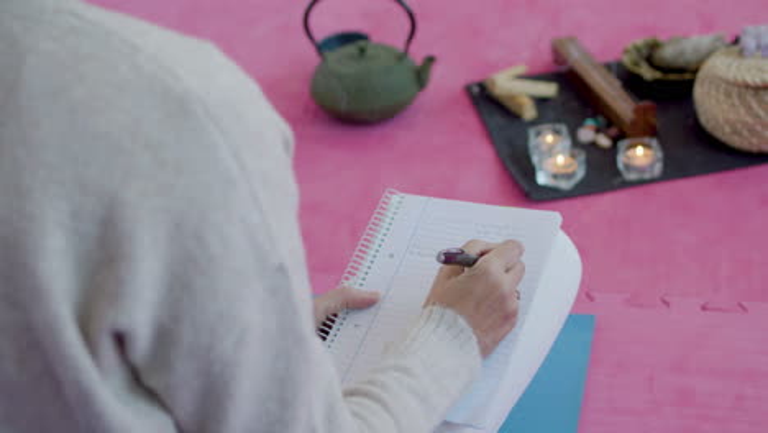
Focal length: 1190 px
Which is further off, the spiral binding @ (363, 259) or the glass candle holder @ (562, 168)?
the glass candle holder
Would you say point (100, 100) is behind point (736, 356), depth-wise, from the camera's view?
no
Now find how far point (630, 364) is from point (100, 100).
2 feet
